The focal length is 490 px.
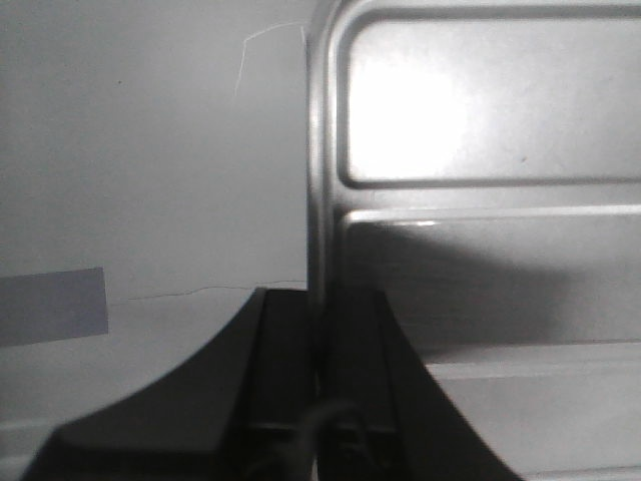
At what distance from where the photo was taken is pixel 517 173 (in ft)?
0.413

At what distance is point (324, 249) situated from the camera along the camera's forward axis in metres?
0.117

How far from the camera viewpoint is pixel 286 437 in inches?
2.88

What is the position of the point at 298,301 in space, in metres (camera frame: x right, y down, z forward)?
(-0.002, 0.018, 0.110)

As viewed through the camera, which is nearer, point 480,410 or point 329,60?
point 329,60

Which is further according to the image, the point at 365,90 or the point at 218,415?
the point at 365,90

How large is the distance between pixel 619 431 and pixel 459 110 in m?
0.123

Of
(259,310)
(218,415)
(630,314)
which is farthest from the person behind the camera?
(630,314)

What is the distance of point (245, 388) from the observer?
0.078 metres

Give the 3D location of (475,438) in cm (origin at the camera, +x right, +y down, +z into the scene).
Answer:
(2.2, 3.0, 6.7)

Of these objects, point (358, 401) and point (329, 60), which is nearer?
point (358, 401)

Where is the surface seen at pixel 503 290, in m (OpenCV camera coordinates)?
(0.052, 0.019, 0.132)

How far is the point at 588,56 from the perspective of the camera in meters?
0.121

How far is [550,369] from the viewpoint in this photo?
14.4cm

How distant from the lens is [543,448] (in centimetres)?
16.5

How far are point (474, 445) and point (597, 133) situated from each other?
92 millimetres

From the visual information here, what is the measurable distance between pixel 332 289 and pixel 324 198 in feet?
0.071

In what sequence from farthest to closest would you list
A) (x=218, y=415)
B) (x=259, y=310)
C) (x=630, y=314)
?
(x=630, y=314) > (x=259, y=310) > (x=218, y=415)

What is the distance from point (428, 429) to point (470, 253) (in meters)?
0.067

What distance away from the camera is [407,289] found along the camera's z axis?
0.426 ft

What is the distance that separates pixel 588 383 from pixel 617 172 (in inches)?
2.68

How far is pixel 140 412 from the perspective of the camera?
65 millimetres

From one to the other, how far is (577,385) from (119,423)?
143mm
